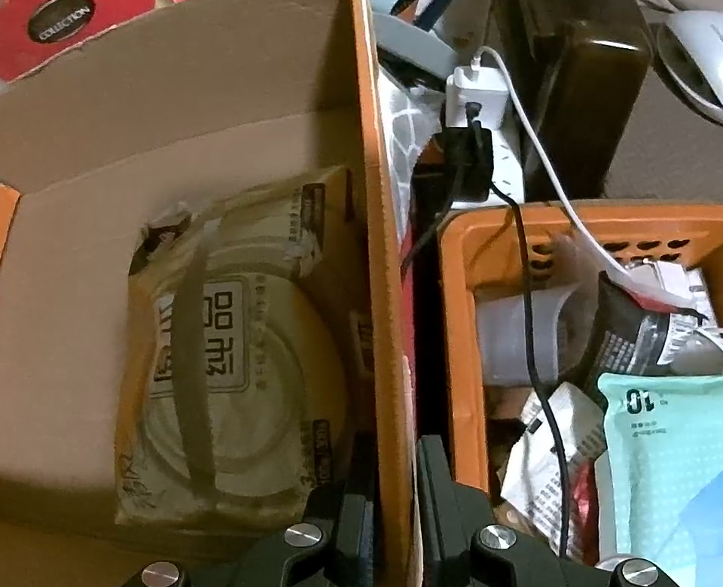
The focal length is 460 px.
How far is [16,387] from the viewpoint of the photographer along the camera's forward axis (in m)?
0.209

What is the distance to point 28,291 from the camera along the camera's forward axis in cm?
22.6

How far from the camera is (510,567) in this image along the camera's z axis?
6.0 centimetres

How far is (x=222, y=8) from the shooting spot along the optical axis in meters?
0.159

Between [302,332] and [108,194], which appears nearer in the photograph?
[302,332]

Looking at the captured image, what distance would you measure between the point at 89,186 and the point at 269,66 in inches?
5.39

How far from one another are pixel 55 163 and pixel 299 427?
0.761ft

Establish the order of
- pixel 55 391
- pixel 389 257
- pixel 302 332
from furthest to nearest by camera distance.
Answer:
pixel 55 391 > pixel 302 332 > pixel 389 257

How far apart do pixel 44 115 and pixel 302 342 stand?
205mm

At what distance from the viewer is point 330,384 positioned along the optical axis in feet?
0.438

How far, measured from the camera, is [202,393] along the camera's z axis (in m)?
0.143

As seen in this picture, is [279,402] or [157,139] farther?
[157,139]

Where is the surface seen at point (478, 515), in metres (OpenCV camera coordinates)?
(0.022, 0.042, 0.078)

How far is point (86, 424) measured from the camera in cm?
19.8

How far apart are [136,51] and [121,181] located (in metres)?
0.085

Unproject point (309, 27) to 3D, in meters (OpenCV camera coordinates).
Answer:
(-0.023, -0.111, 0.170)

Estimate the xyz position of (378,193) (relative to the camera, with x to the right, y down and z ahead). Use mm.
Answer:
(4, -23, 106)

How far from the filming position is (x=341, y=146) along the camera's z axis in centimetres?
21.1

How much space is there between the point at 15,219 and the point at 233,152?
6.94 inches

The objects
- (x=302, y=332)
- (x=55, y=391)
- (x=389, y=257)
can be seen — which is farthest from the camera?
(x=55, y=391)

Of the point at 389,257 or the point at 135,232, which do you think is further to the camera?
the point at 135,232

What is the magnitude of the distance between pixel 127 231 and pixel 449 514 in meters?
0.214

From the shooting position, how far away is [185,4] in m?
0.155
